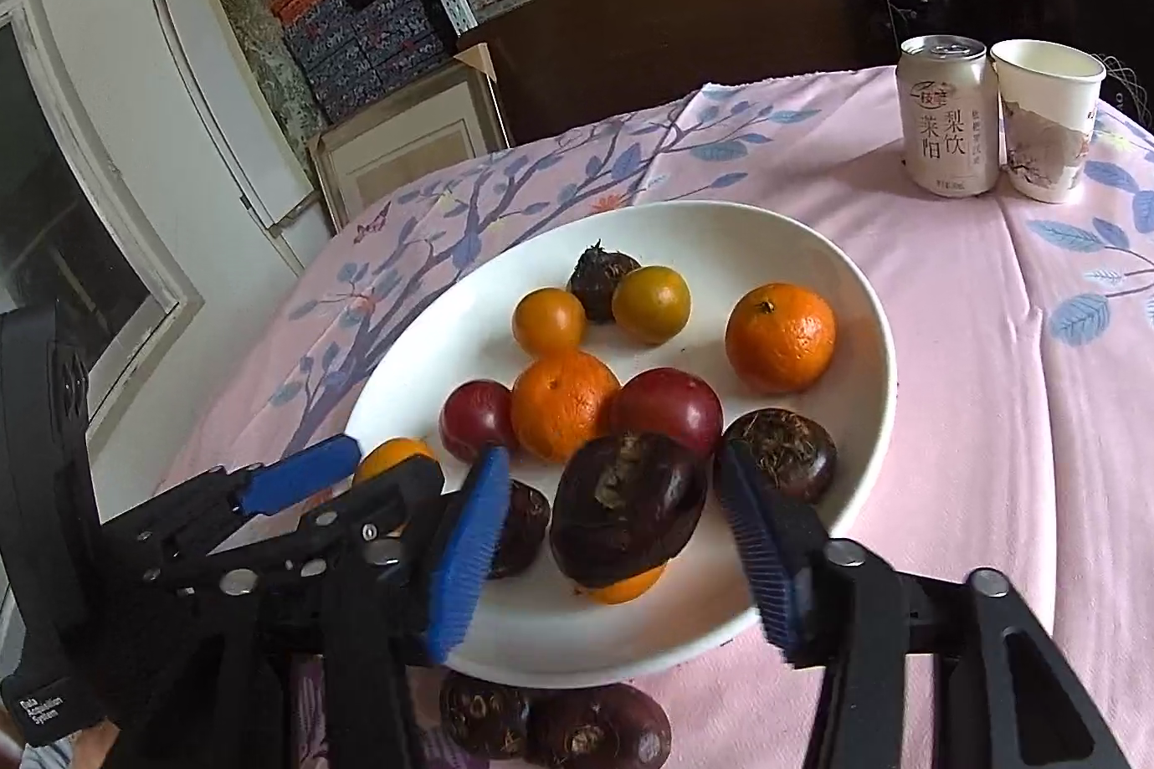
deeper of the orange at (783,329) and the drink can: the drink can
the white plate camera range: 15.5 cm
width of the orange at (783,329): 4.2 cm
